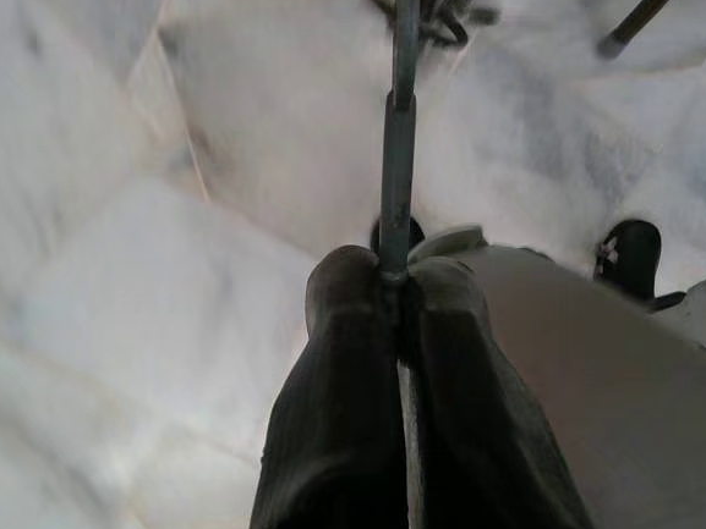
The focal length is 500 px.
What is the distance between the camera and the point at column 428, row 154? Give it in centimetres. 61.1 cm.
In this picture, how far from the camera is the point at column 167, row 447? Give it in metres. 0.688 m.
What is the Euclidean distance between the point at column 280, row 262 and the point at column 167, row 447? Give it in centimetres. 30.6 cm.
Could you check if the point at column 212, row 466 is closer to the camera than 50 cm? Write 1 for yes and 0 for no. 0
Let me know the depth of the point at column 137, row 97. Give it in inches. 23.9 in.
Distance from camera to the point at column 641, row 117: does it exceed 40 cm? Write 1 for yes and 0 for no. 1
